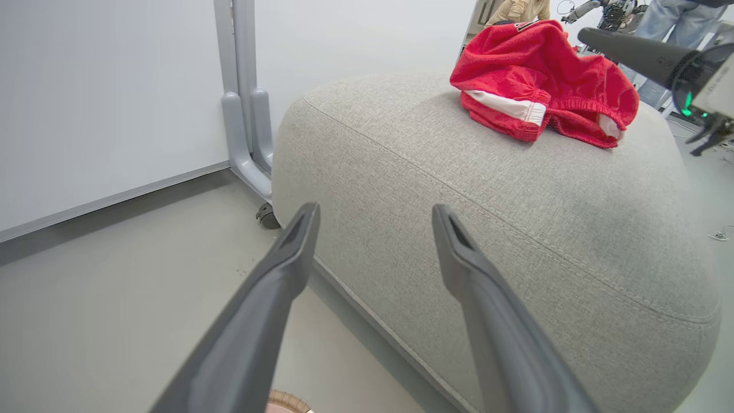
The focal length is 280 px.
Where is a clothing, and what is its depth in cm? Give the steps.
Location: (531, 86)
Endpoints: (466, 46), (626, 126)
Apparent size = √((626 − 466)² + (126 − 46)²) = 179 px
Real size ≈ 21.5 cm
Distance = focal length × real size / apparent size = 280 × 21.5 / 179 = 33.6 cm
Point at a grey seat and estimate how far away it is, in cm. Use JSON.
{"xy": [572, 210], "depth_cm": 25.0}
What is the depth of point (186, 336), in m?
0.42
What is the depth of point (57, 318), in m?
0.40
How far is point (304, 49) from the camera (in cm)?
66.1
